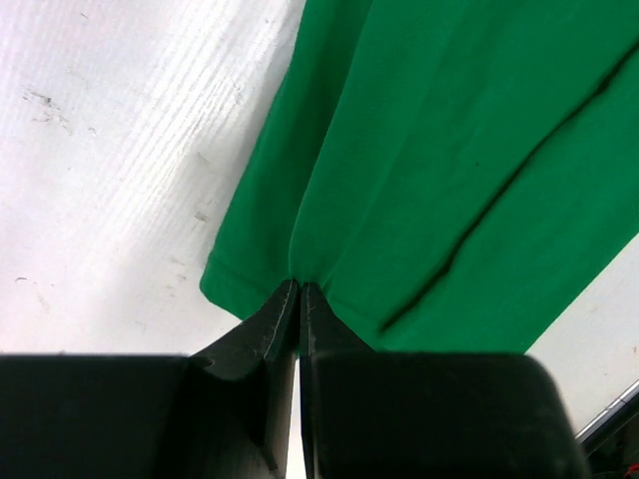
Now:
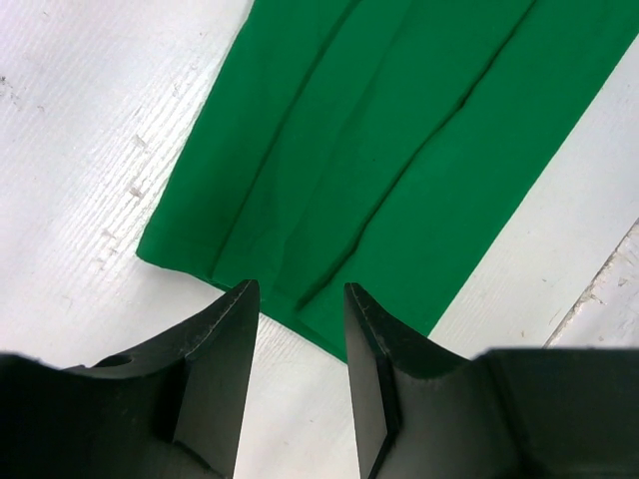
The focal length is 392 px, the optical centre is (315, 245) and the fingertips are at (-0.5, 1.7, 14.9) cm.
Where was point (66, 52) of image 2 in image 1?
[112, 61]
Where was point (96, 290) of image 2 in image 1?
[168, 316]
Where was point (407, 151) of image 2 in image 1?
[521, 151]
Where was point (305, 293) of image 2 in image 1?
[386, 315]
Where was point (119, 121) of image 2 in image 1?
[177, 138]
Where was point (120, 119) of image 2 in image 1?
[178, 135]
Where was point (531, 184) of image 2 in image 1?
out of view
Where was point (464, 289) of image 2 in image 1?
[573, 306]
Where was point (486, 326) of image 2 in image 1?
[590, 342]
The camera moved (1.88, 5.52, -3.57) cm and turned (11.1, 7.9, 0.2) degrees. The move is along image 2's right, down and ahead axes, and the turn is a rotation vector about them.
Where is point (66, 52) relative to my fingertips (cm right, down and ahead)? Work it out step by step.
Same point in image 1: (112, 61)
Lens distortion: small
With the camera's turn undone = (112, 61) rotated by (-11.1, -7.9, -0.2) degrees = (55, 137)
Disparity in y = 137 − 52 = 85 px
Pixels from centre = 137 − 245 = -108 px
Depth = (focal length × move down − pixels from centre × move ahead) / disparity = (392 × 5.52 − (-108) × (-3.57)) / 85 = (2163.84 − 385.56) / 85 = 1778.28 / 85 = 20.9 cm
Right of the camera ≈ -13.5 cm
Down from the camera ≈ -10.4 cm
From the fingertips = (right, down, depth) − fingertips = (-13.5, -10.4, 20.9) − (-0.5, 1.7, 14.9) = (-13.0, -12.1, 6.0) cm
Between the fingers? no
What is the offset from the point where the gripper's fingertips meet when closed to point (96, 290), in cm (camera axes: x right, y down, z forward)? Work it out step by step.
Same point in image 1: (168, 316)
Lens distortion: small
With the camera's turn undone = (168, 316) rotated by (-11.1, -7.9, -0.2) degrees = (92, 407)
Disparity in y = 407 − 290 = 117 px
Pixels from centre = 407 − 245 = 162 px
Depth = (focal length × move down − pixels from centre × move ahead) / disparity = (392 × 5.52 − 162 × (-3.57)) / 117 = (2163.84 − (-578.34)) / 117 = 2742.18 / 117 = 23.4 cm
Right of the camera = (x − centre x) × depth / focal length = (96 − 315) × 23.4 / 392 = -13.1 cm
Down from the camera = (y − centre y) × depth / focal length = (290 − 245) × 23.4 / 392 = 2.7 cm
From the fingertips = (right, down, depth) − fingertips = (-13.1, 2.7, 23.4) − (-0.5, 1.7, 14.9) = (-12.6, 1.0, 8.5) cm
Between the fingers? no
